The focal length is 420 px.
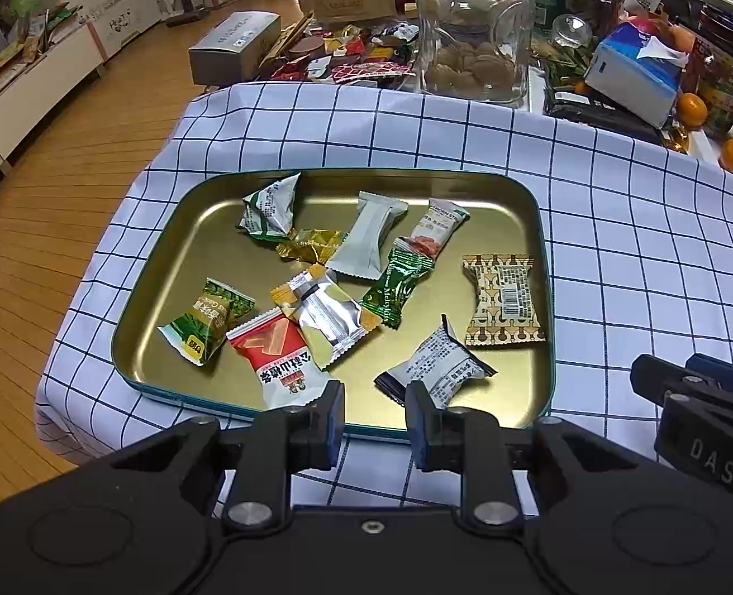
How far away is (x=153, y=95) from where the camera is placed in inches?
48.31

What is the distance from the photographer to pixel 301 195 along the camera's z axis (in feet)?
1.181

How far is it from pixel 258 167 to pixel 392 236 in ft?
0.475

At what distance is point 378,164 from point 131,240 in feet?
0.846

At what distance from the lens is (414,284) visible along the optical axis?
0.980 ft

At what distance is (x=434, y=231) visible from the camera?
31.0 centimetres

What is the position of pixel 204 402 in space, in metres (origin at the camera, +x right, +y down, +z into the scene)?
(-0.102, 0.066, 0.242)

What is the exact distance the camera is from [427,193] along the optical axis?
33.9cm

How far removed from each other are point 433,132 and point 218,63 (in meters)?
0.291

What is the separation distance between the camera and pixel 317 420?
10.6cm

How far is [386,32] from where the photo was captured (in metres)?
0.458

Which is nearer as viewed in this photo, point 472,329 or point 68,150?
point 472,329

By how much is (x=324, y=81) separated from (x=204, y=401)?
35.9cm

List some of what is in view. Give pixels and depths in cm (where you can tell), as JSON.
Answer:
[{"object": "glass jar", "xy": [474, 25]}, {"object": "gold tray", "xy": [164, 287], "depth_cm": 32.6}, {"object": "silver wrapper", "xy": [323, 312], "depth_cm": 28.0}]

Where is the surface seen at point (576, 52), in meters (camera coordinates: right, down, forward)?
(0.246, -0.290, 0.384)

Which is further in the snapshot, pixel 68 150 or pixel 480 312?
pixel 68 150

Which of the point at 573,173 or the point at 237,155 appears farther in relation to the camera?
the point at 237,155

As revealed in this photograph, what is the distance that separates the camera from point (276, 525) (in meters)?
0.058
